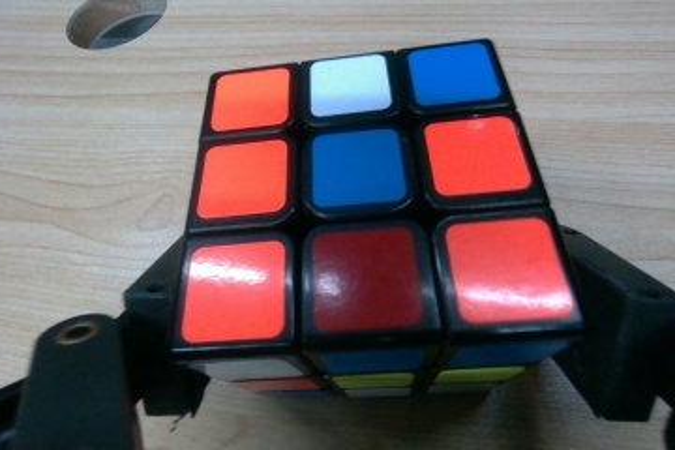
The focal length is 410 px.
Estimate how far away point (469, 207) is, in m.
0.06
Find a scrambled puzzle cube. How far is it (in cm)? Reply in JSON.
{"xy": [377, 282], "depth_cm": 5.2}
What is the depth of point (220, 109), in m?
0.07
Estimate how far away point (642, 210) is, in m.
0.12
